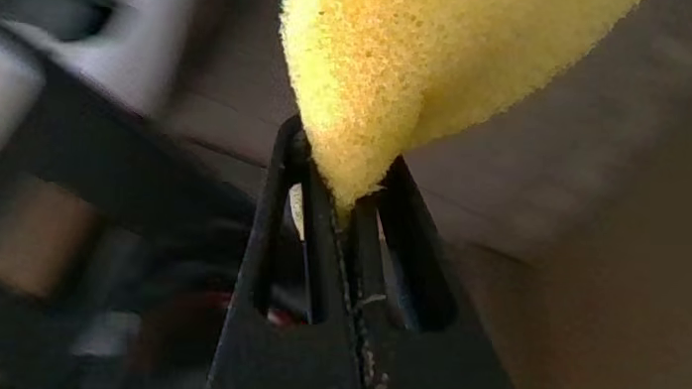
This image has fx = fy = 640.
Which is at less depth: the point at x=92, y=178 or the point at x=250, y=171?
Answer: The point at x=92, y=178
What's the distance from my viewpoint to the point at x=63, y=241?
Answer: About 0.297 m
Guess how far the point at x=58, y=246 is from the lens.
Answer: About 0.297 m
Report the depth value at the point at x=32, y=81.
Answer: About 0.273 m
